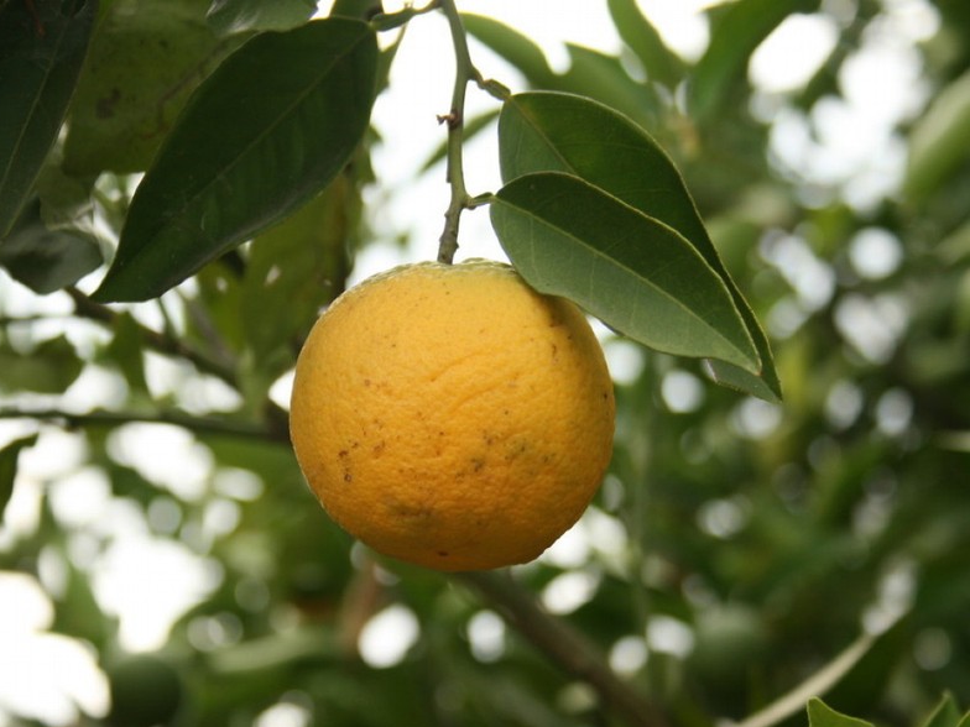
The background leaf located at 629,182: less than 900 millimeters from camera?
yes
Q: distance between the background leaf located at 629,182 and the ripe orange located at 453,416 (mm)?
67 millimeters
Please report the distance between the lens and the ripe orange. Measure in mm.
455 millimeters
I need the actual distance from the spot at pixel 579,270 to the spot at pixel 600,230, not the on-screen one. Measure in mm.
10 millimeters
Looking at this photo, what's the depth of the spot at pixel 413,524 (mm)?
464 millimeters
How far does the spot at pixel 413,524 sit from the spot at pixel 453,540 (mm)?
11 millimeters
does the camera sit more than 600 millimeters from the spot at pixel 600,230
no
